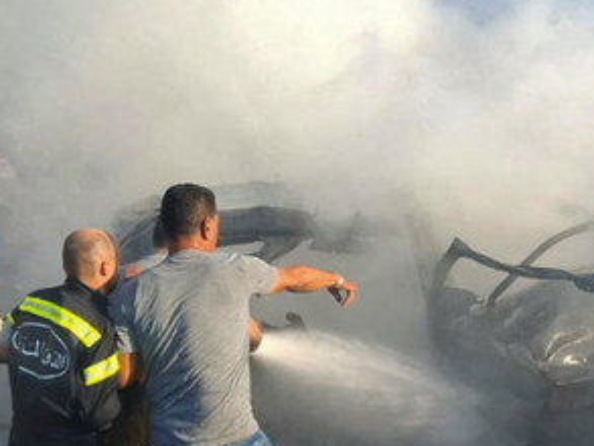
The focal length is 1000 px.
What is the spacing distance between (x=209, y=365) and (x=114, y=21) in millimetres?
9269

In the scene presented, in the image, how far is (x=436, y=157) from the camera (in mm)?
7206

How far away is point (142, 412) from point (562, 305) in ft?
8.32

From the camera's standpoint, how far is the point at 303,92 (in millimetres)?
9703

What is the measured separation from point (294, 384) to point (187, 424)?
2236mm

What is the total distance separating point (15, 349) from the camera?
3.28 meters

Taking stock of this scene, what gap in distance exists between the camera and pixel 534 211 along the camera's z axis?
725 cm

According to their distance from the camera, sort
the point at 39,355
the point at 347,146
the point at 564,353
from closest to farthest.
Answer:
the point at 39,355 → the point at 564,353 → the point at 347,146

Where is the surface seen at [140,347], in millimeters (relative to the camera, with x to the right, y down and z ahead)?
(-527, 422, 3390)

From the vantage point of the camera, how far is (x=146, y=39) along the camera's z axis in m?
11.8

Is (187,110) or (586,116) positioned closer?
(586,116)

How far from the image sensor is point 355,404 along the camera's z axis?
5620mm

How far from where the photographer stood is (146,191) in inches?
486

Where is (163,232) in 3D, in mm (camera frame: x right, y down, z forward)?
(-510, 36, 3855)

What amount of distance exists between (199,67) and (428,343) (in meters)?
6.29

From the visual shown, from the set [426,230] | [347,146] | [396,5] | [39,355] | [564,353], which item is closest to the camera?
[39,355]

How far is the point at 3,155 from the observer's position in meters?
15.6

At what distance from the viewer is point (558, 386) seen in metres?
5.10

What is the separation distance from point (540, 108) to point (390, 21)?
2428 millimetres

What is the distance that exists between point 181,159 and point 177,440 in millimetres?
8713

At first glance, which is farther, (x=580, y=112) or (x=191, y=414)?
(x=580, y=112)

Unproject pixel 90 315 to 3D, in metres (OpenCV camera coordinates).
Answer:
(-0.68, 0.30, 3.31)

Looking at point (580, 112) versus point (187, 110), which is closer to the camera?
point (580, 112)
